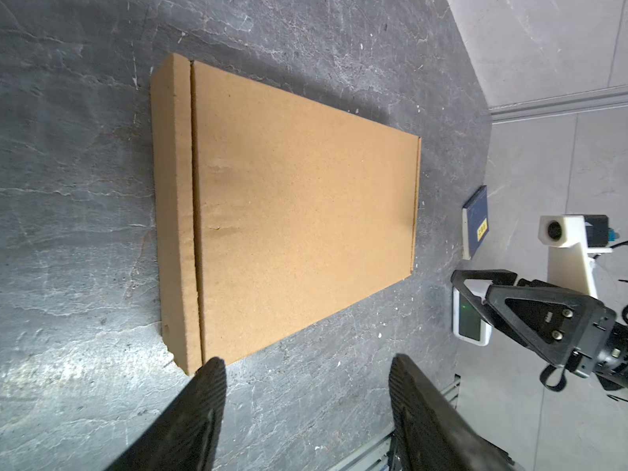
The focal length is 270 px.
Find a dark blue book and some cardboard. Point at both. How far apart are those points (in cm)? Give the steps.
Dark blue book: at (476, 206), depth: about 68.9 cm
Cardboard: at (299, 175), depth: about 19.1 cm
Difference in the image plane: about 44.2 cm
Depth difference = 68.9 - 19.1 = 49.8 cm
Total distance = sqrt(difference in the image plane^2 + depth difference^2) = sqrt(44.2^2 + 49.8^2) = 66.6 cm
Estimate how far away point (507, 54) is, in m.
0.602
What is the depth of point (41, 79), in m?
0.133
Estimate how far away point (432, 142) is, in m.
0.476
